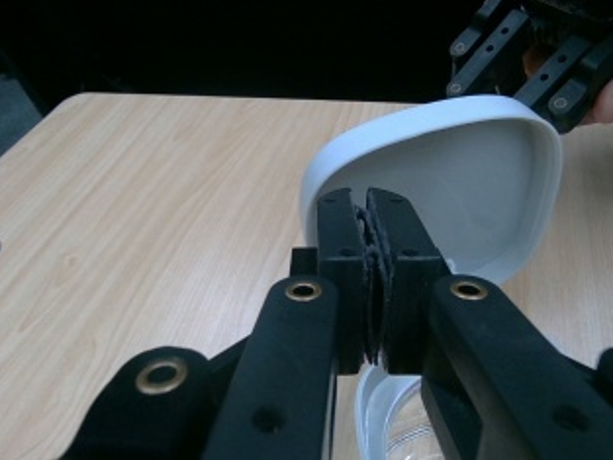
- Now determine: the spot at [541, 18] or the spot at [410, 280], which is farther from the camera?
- The spot at [541, 18].
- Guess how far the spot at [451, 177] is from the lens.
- 184 millimeters.
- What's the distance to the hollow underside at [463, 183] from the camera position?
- 187 millimeters.
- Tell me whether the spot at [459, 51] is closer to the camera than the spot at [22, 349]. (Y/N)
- Y.
